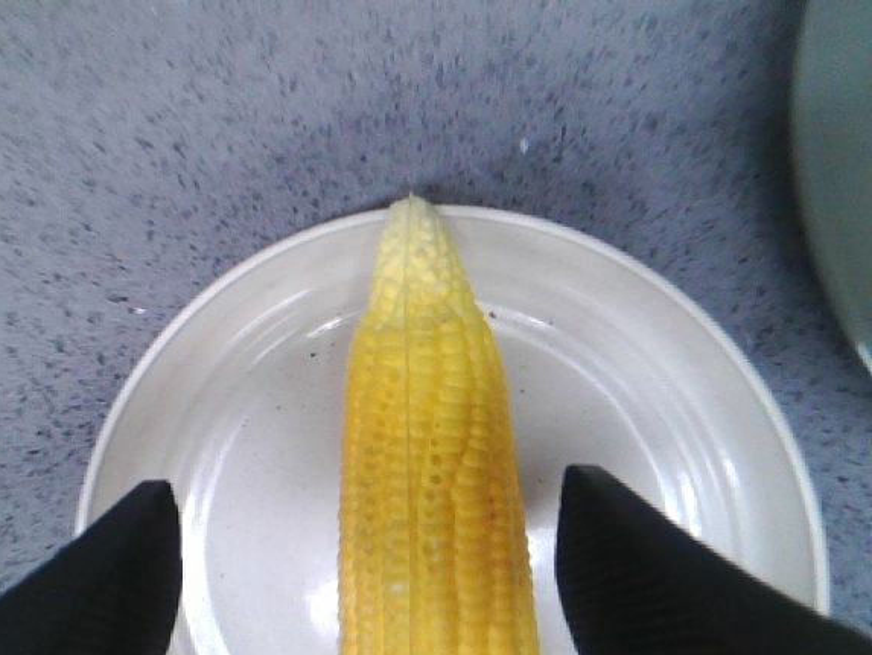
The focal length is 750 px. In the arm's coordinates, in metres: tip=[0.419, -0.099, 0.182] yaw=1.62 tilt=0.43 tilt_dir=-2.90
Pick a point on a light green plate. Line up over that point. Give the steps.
Light green plate: at (833, 75)
Spot straight below the gripper: (385, 468)
Gap right in the picture ~ 0.106 m
Gap up in the picture ~ 0.096 m
Picture right, in the arm's axes = (cos(yaw), sin(yaw)) = (cos(1.62), sin(1.62)) = (-0.049, 0.999)
Picture up, in the arm's axes = (-sin(yaw), cos(yaw)) = (-0.999, -0.049)
Move = gap right * picture right + gap up * picture up = 0.106 * (-0.049, 0.999) + 0.096 * (-0.999, -0.049) = (-0.101, 0.101) m
Goal = tip + move = (0.419, -0.099) + (-0.101, 0.101) = (0.318, 0.002) m
Length of the move = sqrt((-0.101)**2 + 0.101**2) = 0.143 m
Lined up already (within 0.02 m)? 0.143 >= 0.02, so no
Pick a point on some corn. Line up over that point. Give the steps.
Corn: at (440, 654)
Spot straight below the gripper: (385, 468)
Gap right in the picture ~ 0.013 m
Gap up in the picture ~ -0.043 m
Picture right, in the arm's axes = (cos(yaw), sin(yaw)) = (cos(1.62), sin(1.62)) = (-0.049, 0.999)
Picture up, in the arm's axes = (-sin(yaw), cos(yaw)) = (-0.999, -0.049)
Move = gap right * picture right + gap up * picture up = 0.013 * (-0.049, 0.999) + (-0.043) * (-0.999, -0.049) = (0.042, 0.015) m
Goal = tip + move = (0.419, -0.099) + (0.042, 0.015) = (0.461, -0.084) m
Length of the move = sqrt(0.042**2 + 0.015**2) = 0.045 m
Lined up already (within 0.02 m)? 0.045 >= 0.02, so no
